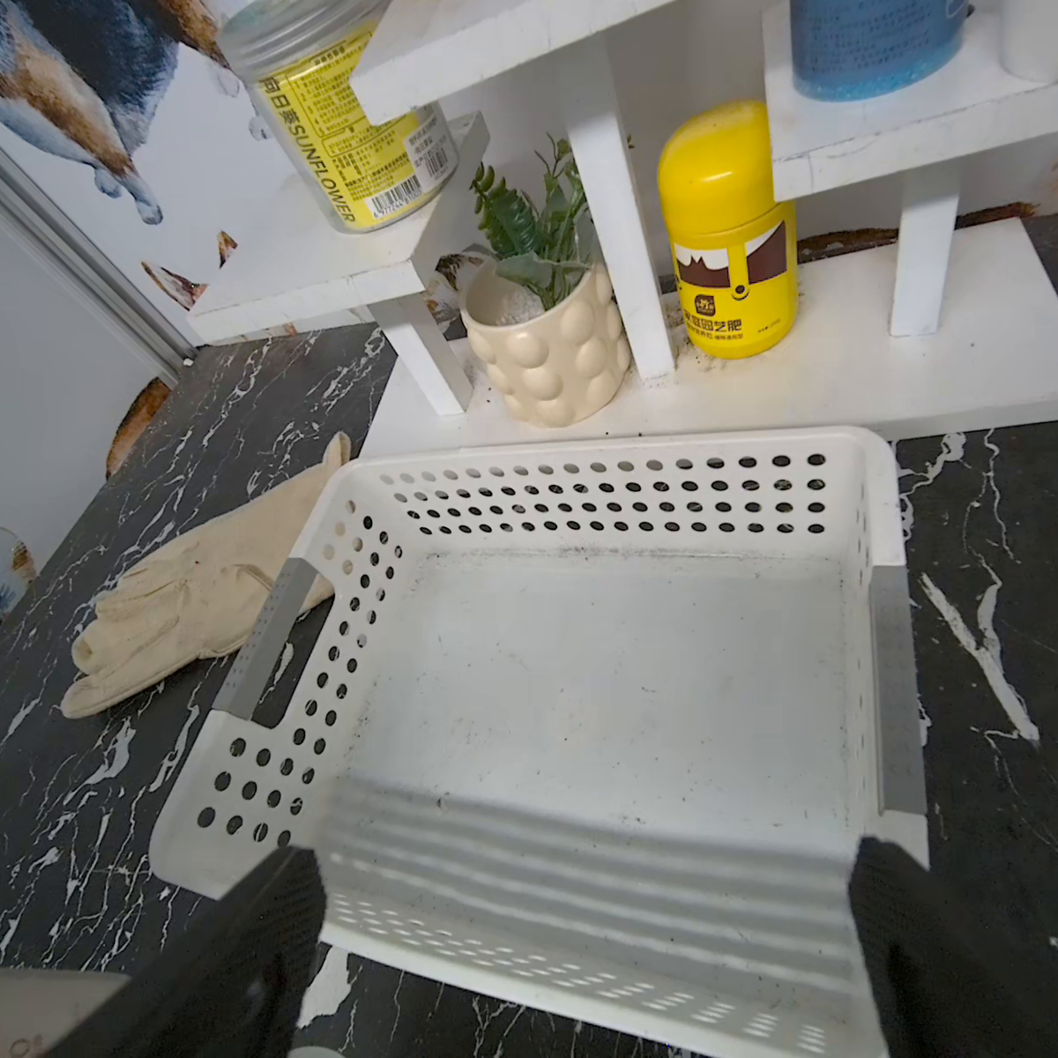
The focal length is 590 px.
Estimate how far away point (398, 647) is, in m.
0.368
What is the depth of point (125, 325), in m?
0.709
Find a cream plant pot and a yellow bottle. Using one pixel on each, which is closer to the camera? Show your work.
Cream plant pot: pixel (556, 361), depth ≈ 36.4 cm
Yellow bottle: pixel (727, 222), depth ≈ 31.7 cm
Depths: 31.7 < 36.4
Closer: yellow bottle
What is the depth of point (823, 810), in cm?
25.2
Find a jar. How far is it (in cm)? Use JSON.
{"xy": [292, 46], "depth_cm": 26.2}
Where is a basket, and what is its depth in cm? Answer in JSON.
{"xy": [586, 755], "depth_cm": 29.7}
